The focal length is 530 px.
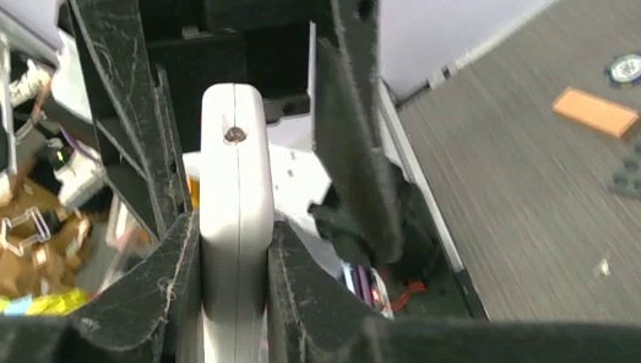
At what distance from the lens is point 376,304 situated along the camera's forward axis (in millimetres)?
86

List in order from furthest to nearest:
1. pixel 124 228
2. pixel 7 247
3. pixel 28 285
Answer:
1. pixel 7 247
2. pixel 28 285
3. pixel 124 228

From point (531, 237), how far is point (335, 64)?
0.38 m

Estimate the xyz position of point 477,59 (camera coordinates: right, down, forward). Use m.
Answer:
(0.189, -0.150, 0.677)

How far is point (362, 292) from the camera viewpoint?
92mm

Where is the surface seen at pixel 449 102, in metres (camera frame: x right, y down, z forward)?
(0.152, -0.096, 0.666)

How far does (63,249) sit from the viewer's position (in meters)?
3.32

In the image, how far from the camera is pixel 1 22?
612 mm

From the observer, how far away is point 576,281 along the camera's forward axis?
459 mm

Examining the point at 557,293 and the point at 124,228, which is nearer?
the point at 557,293

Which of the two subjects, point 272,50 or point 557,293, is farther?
point 557,293

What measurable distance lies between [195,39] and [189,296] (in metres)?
0.11

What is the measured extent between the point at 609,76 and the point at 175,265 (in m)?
0.55

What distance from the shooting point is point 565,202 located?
50.1cm

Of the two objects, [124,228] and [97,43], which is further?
[124,228]

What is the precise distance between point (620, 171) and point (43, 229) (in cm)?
362.6

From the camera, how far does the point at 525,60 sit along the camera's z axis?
2.055 ft

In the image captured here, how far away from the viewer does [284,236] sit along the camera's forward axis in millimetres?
120

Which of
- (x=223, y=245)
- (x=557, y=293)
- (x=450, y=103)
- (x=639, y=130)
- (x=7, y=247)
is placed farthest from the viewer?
(x=7, y=247)

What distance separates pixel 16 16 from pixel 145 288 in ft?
2.26

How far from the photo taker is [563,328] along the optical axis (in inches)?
1.47

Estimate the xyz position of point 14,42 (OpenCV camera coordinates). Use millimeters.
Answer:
(-395, -180, 629)

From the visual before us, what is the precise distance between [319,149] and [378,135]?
0.135ft
